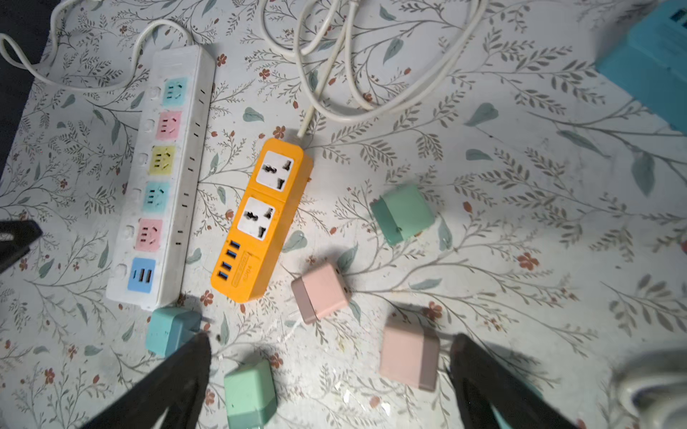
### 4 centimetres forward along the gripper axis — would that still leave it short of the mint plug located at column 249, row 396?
yes

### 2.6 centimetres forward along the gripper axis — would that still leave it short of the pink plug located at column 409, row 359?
yes

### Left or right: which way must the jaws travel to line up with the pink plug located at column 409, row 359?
right

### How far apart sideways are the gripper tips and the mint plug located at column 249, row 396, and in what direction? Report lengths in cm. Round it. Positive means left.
8

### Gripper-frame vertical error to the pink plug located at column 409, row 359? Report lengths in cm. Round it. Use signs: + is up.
-10

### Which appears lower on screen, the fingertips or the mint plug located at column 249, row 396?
the mint plug located at column 249, row 396

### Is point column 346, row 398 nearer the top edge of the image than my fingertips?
no

